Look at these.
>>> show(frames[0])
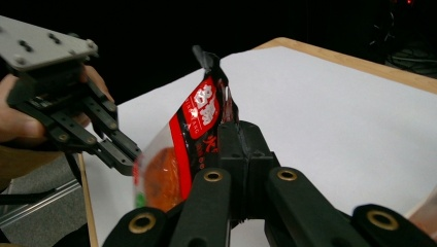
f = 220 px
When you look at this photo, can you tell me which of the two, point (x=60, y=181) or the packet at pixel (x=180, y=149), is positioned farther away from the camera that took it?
Point (x=60, y=181).
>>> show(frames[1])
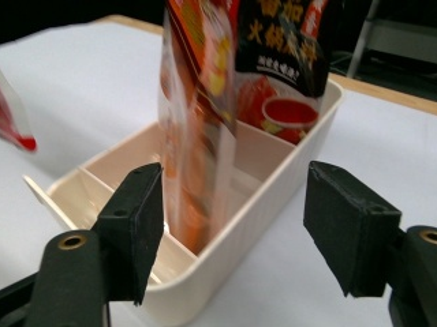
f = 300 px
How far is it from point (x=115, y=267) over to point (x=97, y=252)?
1.1 centimeters.
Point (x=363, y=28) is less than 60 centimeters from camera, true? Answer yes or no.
No.
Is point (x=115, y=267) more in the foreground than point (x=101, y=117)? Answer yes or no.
Yes.
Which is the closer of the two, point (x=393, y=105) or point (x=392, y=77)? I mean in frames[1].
Point (x=393, y=105).
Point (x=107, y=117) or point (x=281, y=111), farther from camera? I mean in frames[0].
Point (x=281, y=111).
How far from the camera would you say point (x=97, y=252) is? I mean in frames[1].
6.1 centimeters.
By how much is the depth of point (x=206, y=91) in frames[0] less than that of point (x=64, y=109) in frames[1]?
26.8 centimeters.
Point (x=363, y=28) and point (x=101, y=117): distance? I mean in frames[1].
157.5 centimeters.
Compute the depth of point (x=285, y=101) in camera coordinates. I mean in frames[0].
39.6 centimeters.
